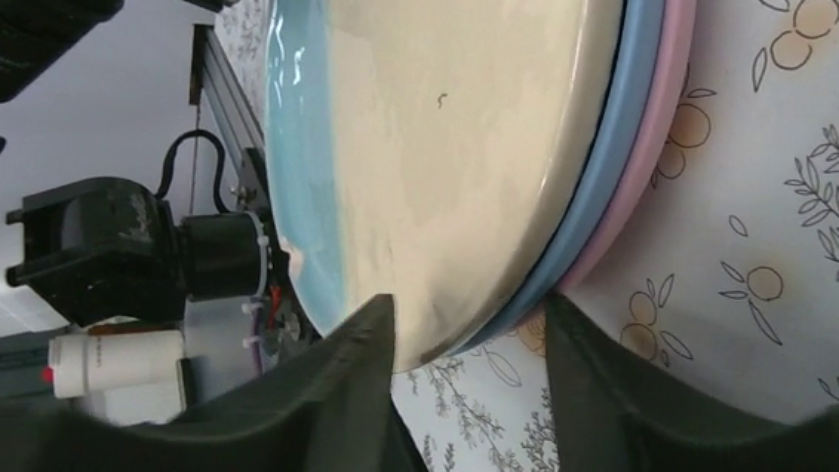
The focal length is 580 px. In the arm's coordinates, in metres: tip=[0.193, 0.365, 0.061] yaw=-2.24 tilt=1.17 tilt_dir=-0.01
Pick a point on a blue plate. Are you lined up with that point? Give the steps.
Blue plate: pixel (641, 37)
Where the gripper would land, going straight down: (469, 308)
Error right in the image ≈ 0.049 m
Error up in the image ≈ 0.057 m
Image right, in the arm's axes = (cos(yaw), sin(yaw)) = (cos(-2.24), sin(-2.24)) = (-0.620, -0.784)
Image up, in the arm's axes = (-sin(yaw), cos(yaw)) = (0.784, -0.620)
Move = error right × image right + error up × image up = 0.049 × (-0.620, -0.784) + 0.057 × (0.784, -0.620) = (0.014, -0.074) m
New position = tip + move = (0.193, 0.365) + (0.014, -0.074) = (0.207, 0.291) m
Distance to move = √(0.014² + (-0.074)²) = 0.075 m
Lined up (within 0.02 m)? 0.075 ≥ 0.02, so no
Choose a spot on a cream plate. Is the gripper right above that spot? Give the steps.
Cream plate: pixel (449, 3)
Where the gripper would land, going straight down: (469, 308)
Error right in the image ≈ -0.009 m
Error up in the image ≈ 0.079 m
Image right, in the arm's axes = (cos(yaw), sin(yaw)) = (cos(-2.24), sin(-2.24)) = (-0.620, -0.784)
Image up, in the arm's axes = (-sin(yaw), cos(yaw)) = (0.784, -0.620)
Move = error right × image right + error up × image up = -0.009 × (-0.620, -0.784) + 0.079 × (0.784, -0.620) = (0.068, -0.042) m
New position = tip + move = (0.193, 0.365) + (0.068, -0.042) = (0.261, 0.323) m
Distance to move = √(0.068² + (-0.042)²) = 0.080 m
Lined up (within 0.02 m)? 0.080 ≥ 0.02, so no
